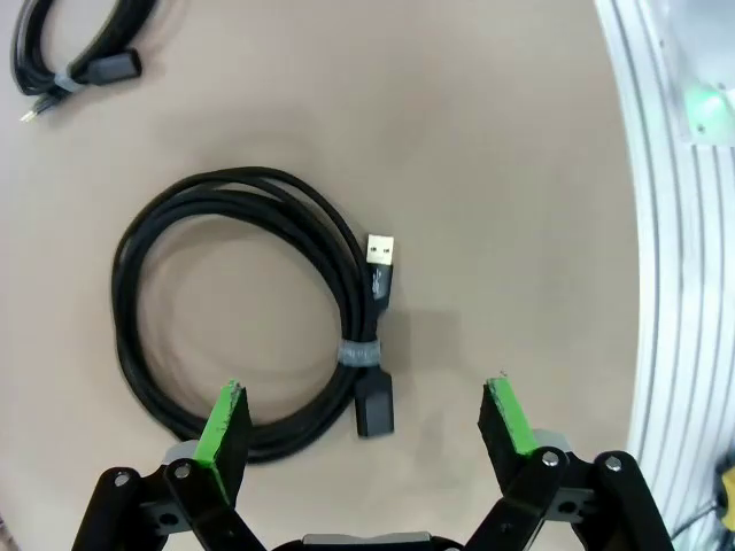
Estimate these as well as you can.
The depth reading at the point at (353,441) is 211 millimeters.
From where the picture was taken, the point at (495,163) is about 183 millimeters away.
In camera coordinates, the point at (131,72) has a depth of 186 millimeters.
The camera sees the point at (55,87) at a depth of 182 millimeters.
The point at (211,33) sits 186 millimeters from the camera.
